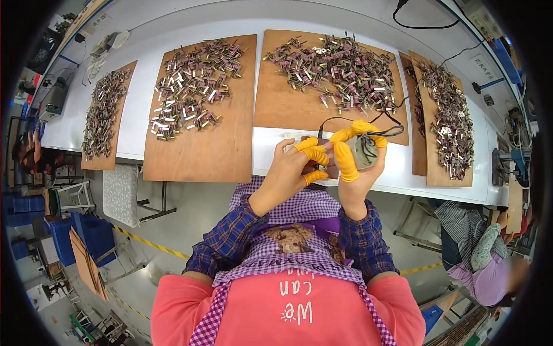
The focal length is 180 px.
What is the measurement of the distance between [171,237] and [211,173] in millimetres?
1278

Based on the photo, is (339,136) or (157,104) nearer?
(339,136)

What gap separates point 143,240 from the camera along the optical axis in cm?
123.1

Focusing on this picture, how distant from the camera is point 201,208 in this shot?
4.221 feet

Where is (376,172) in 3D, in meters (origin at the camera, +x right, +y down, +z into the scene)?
(0.130, -0.005, 0.196)

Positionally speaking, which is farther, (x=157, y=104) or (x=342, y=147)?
(x=157, y=104)

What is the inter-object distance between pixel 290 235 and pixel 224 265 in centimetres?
15.9

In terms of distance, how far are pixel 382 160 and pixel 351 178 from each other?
0.159ft

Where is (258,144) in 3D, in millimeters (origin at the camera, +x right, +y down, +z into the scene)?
(-32, -71, 382)

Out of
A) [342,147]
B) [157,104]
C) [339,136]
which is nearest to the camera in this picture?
[342,147]

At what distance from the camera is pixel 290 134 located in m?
0.37

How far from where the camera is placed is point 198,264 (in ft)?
0.93

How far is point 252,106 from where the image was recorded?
377 millimetres

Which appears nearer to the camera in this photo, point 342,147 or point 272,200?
point 342,147

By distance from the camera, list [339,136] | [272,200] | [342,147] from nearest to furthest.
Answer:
1. [342,147]
2. [339,136]
3. [272,200]

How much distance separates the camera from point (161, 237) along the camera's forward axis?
1264 mm

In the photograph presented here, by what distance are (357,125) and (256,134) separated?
242 millimetres

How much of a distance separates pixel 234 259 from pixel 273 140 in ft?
0.88

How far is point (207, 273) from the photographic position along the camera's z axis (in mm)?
274

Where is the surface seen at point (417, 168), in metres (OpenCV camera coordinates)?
(0.386, -0.021, 0.359)

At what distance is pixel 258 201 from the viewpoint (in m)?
0.31

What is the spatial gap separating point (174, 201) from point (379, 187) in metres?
1.31

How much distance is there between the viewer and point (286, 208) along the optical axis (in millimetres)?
441
